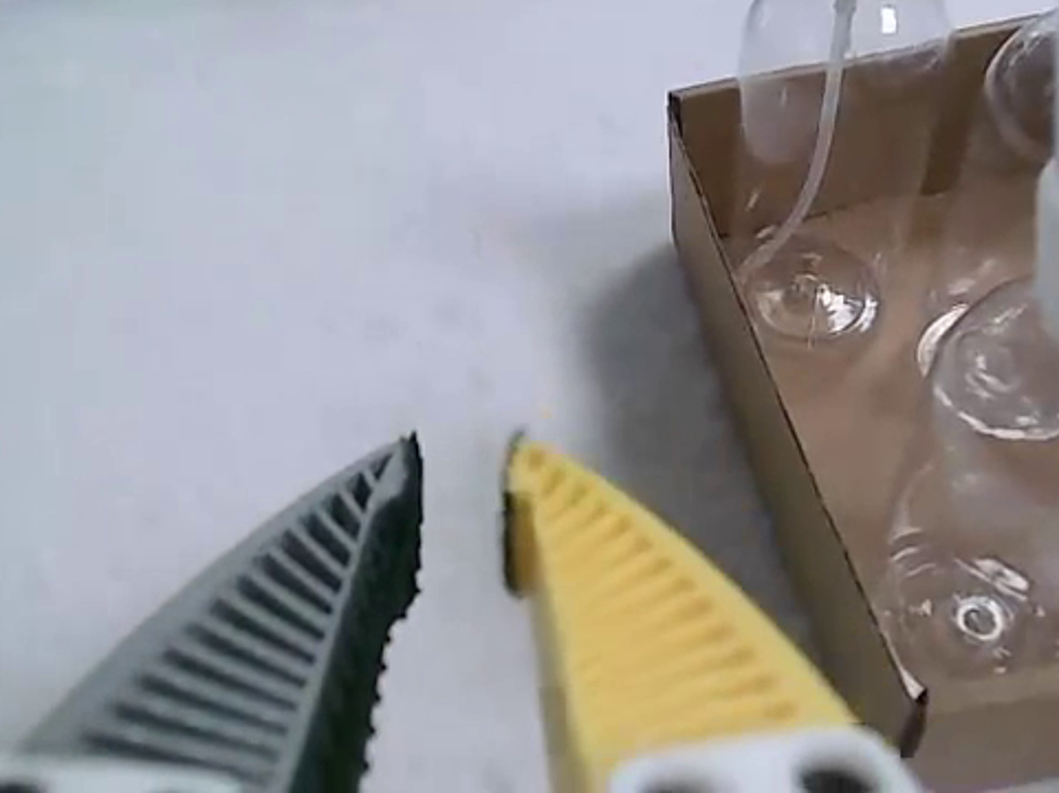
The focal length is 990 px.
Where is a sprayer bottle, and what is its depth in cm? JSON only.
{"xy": [855, 12], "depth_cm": 18.9}
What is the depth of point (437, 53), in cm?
36.7
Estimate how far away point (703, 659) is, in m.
0.092
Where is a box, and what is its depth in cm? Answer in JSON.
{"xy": [826, 428], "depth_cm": 24.0}
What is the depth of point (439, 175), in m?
0.322
